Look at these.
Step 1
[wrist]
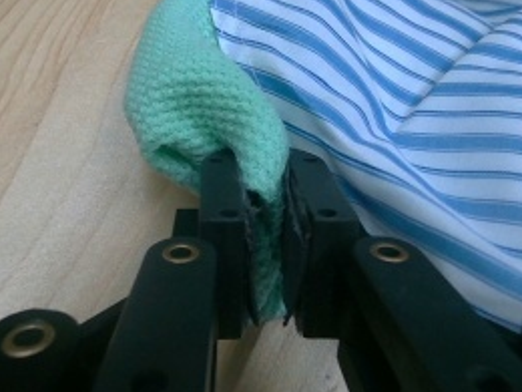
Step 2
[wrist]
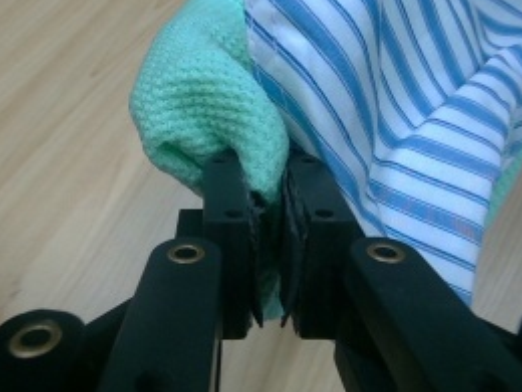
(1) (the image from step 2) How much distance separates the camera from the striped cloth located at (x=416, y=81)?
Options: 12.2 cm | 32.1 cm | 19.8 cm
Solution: 12.2 cm
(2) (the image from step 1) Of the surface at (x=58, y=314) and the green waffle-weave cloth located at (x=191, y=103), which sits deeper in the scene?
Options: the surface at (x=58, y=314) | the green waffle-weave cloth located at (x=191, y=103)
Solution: the green waffle-weave cloth located at (x=191, y=103)
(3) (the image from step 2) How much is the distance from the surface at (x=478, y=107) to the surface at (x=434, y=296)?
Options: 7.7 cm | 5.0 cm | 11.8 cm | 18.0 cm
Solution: 7.7 cm
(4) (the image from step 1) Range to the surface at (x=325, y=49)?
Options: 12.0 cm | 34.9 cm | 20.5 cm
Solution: 12.0 cm
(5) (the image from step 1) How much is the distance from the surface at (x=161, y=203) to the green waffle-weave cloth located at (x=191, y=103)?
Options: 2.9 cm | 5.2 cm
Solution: 2.9 cm
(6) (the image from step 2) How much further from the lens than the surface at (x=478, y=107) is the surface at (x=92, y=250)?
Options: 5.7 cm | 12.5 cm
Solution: 12.5 cm
